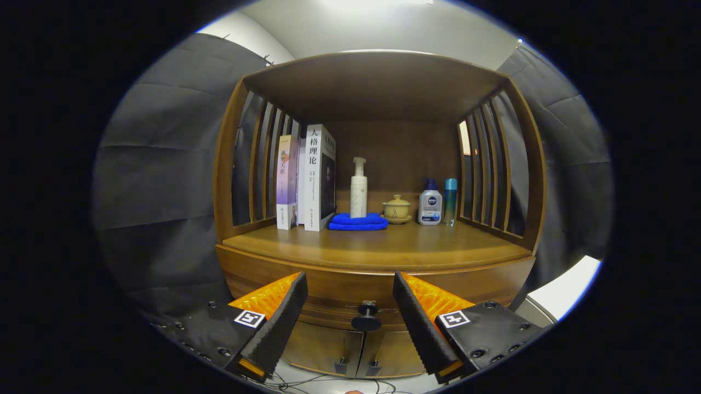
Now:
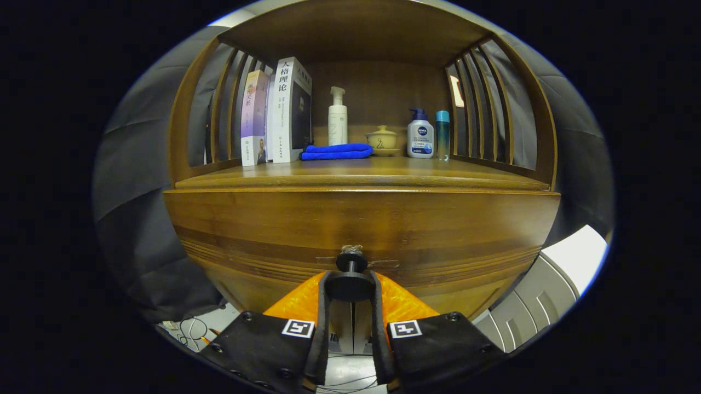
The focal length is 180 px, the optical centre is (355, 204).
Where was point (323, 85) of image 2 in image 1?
[346, 148]
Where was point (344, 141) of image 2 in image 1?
[364, 212]
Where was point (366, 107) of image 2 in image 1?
[384, 171]
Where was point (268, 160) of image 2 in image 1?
[299, 224]
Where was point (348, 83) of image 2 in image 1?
[368, 147]
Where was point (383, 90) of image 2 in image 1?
[399, 156]
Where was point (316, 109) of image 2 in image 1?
[339, 173]
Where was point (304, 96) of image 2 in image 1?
[329, 164]
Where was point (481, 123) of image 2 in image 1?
[484, 191]
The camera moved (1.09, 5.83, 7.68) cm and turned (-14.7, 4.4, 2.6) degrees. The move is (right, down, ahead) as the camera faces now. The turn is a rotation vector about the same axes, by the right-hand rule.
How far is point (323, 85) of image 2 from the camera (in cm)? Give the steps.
Same point in image 1: (346, 148)
Lens distortion: too large to triangulate
Depth by eye: about 39.5 cm
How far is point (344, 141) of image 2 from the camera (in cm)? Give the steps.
Same point in image 1: (364, 212)
Lens distortion: too large to triangulate
Depth by eye: about 36.7 cm
